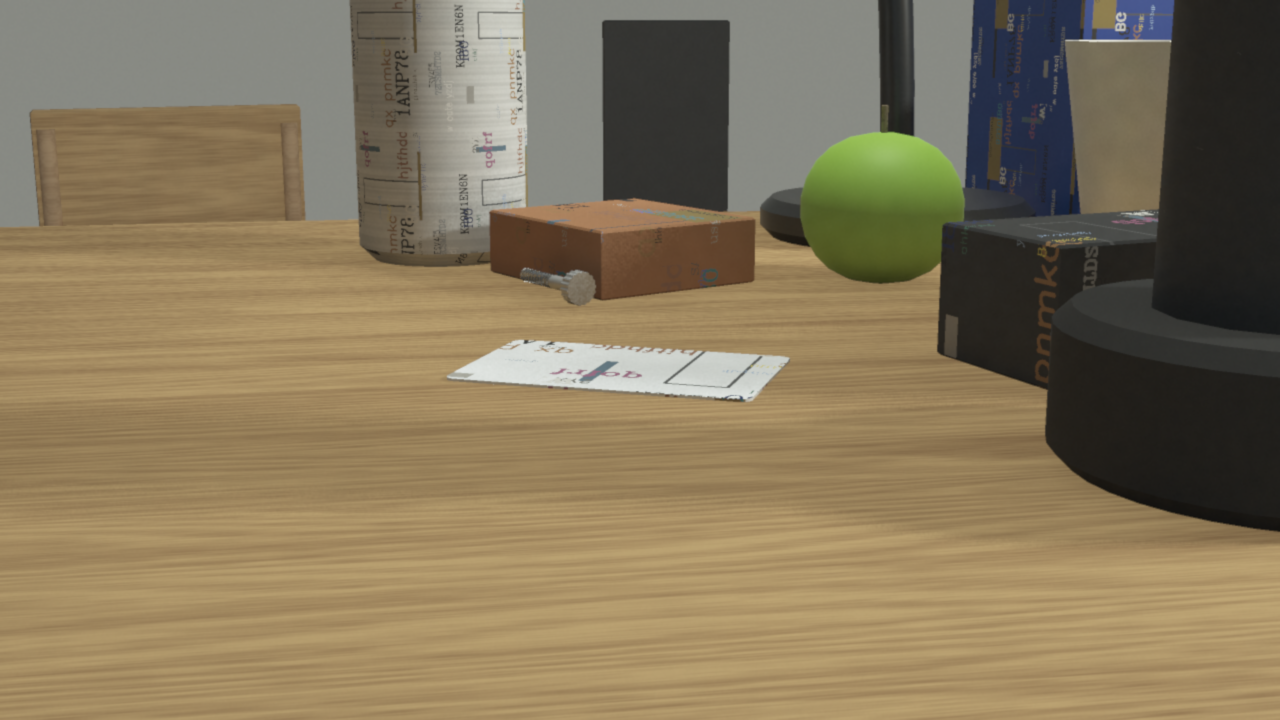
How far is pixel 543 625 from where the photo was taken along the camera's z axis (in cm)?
24.3

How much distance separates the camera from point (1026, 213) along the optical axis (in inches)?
26.11

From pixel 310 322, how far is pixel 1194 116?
0.960ft

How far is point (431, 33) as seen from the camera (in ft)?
1.907

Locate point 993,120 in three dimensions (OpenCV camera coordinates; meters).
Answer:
(0.177, -0.120, 0.754)

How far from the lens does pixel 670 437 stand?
0.354 meters

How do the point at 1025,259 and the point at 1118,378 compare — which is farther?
the point at 1025,259

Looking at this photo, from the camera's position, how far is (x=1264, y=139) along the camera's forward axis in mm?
292

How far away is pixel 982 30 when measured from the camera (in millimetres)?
758

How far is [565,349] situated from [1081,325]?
0.175 m

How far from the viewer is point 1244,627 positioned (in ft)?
0.794

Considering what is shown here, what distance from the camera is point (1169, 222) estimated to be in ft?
1.036

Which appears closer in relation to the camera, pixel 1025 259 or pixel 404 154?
pixel 1025 259

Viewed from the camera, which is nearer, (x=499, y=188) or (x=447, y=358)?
(x=447, y=358)

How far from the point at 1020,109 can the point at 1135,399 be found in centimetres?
45.9

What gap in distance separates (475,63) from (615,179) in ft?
9.938

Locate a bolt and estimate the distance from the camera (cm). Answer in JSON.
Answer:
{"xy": [570, 286], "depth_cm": 51.8}

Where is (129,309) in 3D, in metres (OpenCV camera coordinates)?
(-0.175, -0.017, 0.516)
